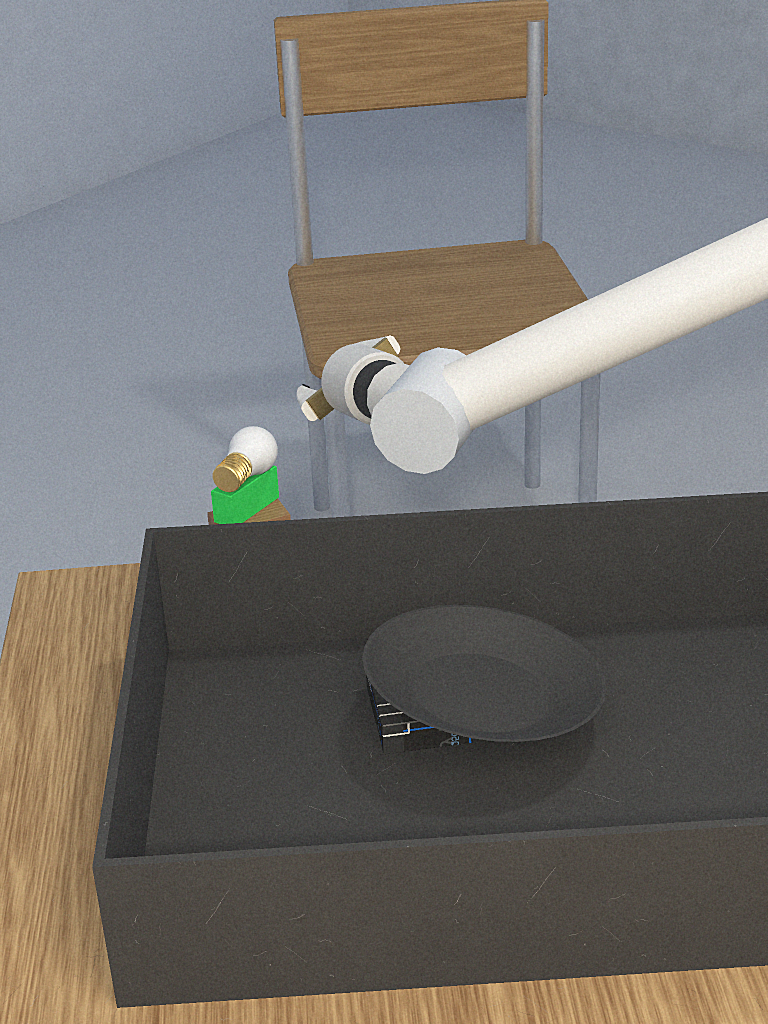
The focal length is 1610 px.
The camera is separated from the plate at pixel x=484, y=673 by 127 centimeters.
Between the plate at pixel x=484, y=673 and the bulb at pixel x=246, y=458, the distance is 27 centimeters.
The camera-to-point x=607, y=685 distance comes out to 130 centimeters.
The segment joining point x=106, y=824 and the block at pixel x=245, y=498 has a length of 43 centimeters.
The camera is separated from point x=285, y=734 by 126 centimeters.
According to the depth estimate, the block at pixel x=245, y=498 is 138 centimeters from the camera.
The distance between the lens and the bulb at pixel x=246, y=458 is 135 centimeters.
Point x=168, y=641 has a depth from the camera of 136 centimeters.
